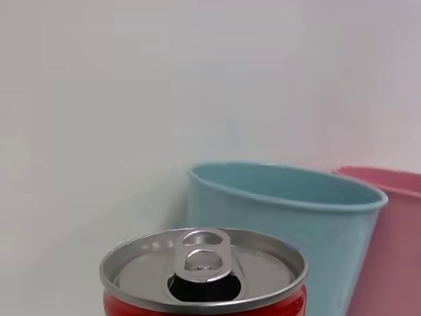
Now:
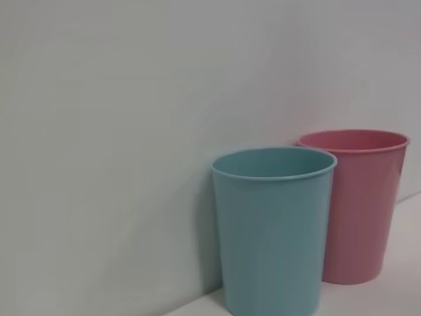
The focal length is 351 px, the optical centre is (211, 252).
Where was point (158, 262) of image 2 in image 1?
[96, 288]
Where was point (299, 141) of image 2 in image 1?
[337, 171]
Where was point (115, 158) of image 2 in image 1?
[49, 121]
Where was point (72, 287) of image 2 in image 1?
out of view
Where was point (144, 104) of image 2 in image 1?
[112, 53]
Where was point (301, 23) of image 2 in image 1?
[373, 8]
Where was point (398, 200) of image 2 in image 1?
out of view
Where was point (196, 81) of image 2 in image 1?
[201, 43]
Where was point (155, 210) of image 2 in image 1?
[102, 214]
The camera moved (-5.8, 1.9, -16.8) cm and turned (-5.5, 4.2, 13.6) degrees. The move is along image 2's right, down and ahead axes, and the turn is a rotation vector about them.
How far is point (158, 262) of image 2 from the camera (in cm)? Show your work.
In image 1: (96, 288)
Lens distortion: small
Without the rotation = (96, 288) rotated by (5.5, -4.2, -13.6) degrees = (76, 284)
Shift in x = 76 - 158 = -82 px
Pixels from centre = 76 - 211 = -135 px
Depth = (focal length * move right - pixels from centre * move ahead) / shift = (351 * (-5.8) - (-135) * (-16.8)) / (-82) = (-2035.8 - 2268) / (-82) = -4303.8 / (-82) = 52.5 cm
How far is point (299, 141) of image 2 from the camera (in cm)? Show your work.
In image 1: (337, 171)
Lens distortion: small
Without the rotation = (337, 171) rotated by (5.5, -4.2, -13.6) degrees = (286, 112)
Shift in y = 112 - 141 = -29 px
Pixels from centre = 112 - 252 = -140 px
Depth = (focal length * move down - pixels from centre * move ahead) / shift = (351 * 1.9 - (-140) * (-16.8)) / (-29) = (666.9 - 2352) / (-29) = -1685.1 / (-29) = 58.1 cm
